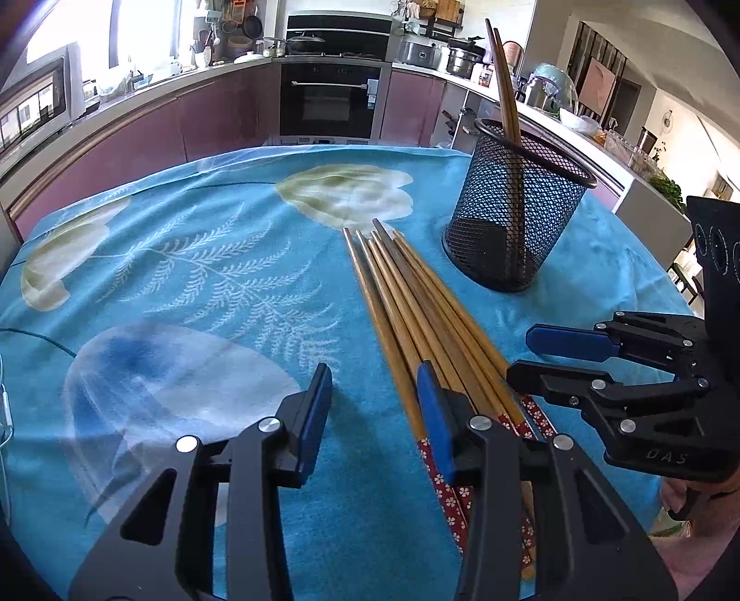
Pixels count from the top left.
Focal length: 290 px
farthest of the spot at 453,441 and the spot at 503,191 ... spot at 503,191
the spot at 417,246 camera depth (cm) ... 20.8
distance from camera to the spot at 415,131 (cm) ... 210.8
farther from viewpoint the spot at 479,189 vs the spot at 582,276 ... spot at 582,276
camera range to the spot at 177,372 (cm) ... 11.7
